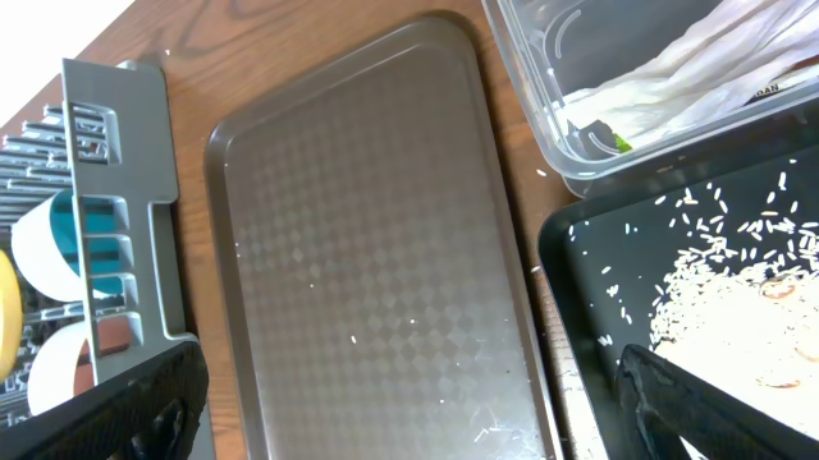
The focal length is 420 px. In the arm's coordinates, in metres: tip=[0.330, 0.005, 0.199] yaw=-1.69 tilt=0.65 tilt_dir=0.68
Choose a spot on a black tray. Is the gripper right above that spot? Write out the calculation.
Black tray: at (581, 251)
Where the gripper would land: (544, 289)
Gap right in the picture ≈ 0.017 m
Gap up in the picture ≈ 0.021 m
Picture right, in the arm's axes = (cos(yaw), sin(yaw)) = (cos(-1.69), sin(-1.69)) = (-0.119, -0.993)
Picture up, in the arm's axes = (-sin(yaw), cos(yaw)) = (0.993, -0.119)
Move = gap right × picture right + gap up × picture up = 0.017 × (-0.119, -0.993) + 0.021 × (0.993, -0.119) = (0.019, -0.019) m
Target = tip + move = (0.330, 0.005) + (0.019, -0.019) = (0.349, -0.014) m
Distance to move = √(0.019² + (-0.019)²) = 0.027 m
Lined up (within 0.02 m)? 0.027 ≥ 0.02, so no
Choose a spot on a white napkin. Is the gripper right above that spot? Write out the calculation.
White napkin: at (717, 58)
Where the gripper would land: (544, 289)
Gap right in the picture ≈ 0.083 m
Gap up in the picture ≈ 0.121 m
Picture right, in the arm's axes = (cos(yaw), sin(yaw)) = (cos(-1.69), sin(-1.69)) = (-0.119, -0.993)
Picture up, in the arm's axes = (-sin(yaw), cos(yaw)) = (0.993, -0.119)
Move = gap right × picture right + gap up × picture up = 0.083 × (-0.119, -0.993) + 0.121 × (0.993, -0.119) = (0.110, -0.097) m
Target = tip + move = (0.330, 0.005) + (0.110, -0.097) = (0.440, -0.092) m
Distance to move = √(0.110² + (-0.097)²) = 0.147 m
Lined up (within 0.02 m)? 0.147 ≥ 0.02, so no
